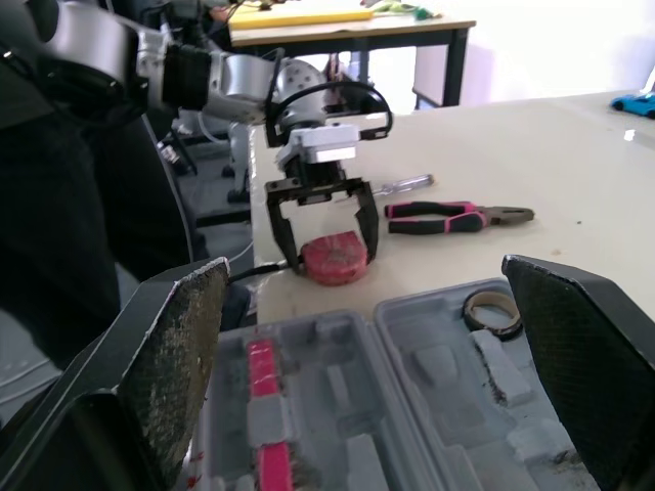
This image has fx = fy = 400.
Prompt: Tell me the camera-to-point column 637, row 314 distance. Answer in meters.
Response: 0.065 meters

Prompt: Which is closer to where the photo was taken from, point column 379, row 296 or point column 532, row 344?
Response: point column 532, row 344

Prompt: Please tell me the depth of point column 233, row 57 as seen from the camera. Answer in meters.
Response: 0.362 meters

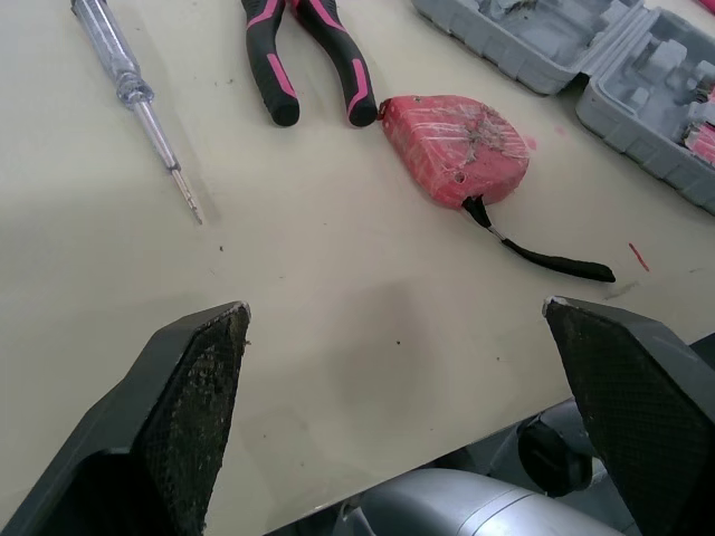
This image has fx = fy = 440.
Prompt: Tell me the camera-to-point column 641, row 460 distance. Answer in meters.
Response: 0.069 meters

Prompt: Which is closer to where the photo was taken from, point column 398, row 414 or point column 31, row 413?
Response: point column 31, row 413

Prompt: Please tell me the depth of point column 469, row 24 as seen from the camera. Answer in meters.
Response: 0.248 meters

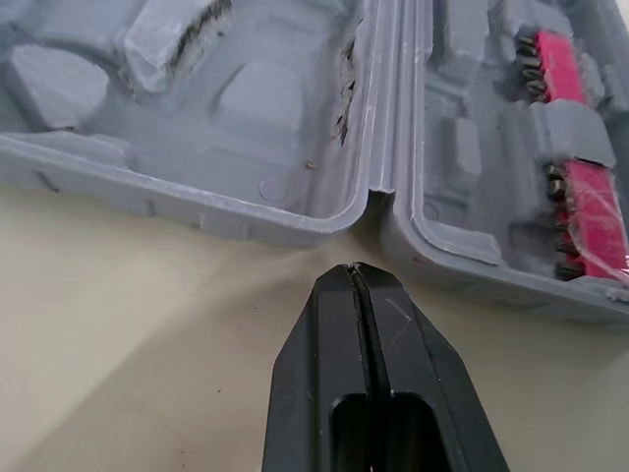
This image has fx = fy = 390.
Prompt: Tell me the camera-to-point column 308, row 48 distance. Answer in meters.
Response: 0.144 meters

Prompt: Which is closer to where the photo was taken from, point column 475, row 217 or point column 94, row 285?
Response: point column 94, row 285

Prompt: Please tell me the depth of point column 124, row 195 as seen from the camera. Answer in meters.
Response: 0.092 meters

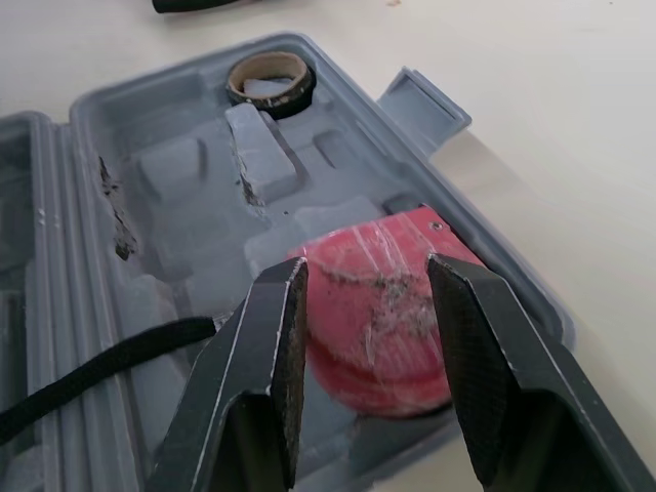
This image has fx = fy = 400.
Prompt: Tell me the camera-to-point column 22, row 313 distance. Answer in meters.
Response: 0.130 meters

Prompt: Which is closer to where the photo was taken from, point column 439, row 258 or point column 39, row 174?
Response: point column 439, row 258

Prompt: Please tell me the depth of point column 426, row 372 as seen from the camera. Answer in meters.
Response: 0.097 meters

